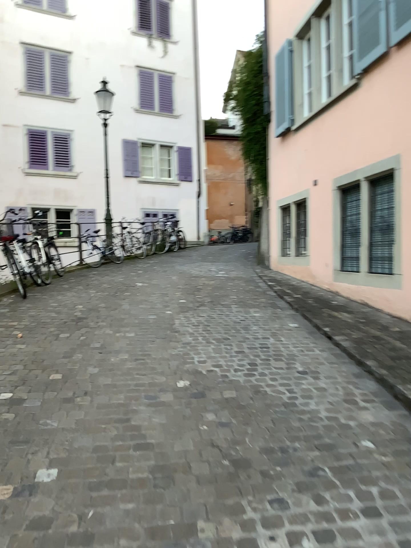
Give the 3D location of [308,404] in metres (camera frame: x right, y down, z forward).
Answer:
(0.65, 0.85, 2.85)

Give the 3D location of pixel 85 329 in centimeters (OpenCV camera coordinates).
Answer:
(-114, 59, 435)

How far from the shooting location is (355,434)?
2.49 metres

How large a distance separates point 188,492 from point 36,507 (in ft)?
2.07

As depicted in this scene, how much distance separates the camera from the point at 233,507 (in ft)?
6.22

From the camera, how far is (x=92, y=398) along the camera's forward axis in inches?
113

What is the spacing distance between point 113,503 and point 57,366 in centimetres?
169

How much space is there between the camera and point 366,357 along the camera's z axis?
3582mm

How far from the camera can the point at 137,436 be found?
2.43 metres

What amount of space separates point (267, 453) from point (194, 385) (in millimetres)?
922

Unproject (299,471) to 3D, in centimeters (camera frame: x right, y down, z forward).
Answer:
(45, 96, 215)

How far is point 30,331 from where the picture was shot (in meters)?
4.28

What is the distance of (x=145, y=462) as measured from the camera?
86.8 inches

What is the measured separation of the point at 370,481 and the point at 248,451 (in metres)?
0.59

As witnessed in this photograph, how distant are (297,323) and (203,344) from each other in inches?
49.1

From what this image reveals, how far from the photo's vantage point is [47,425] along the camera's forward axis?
2531 mm

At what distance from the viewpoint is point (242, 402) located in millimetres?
2871
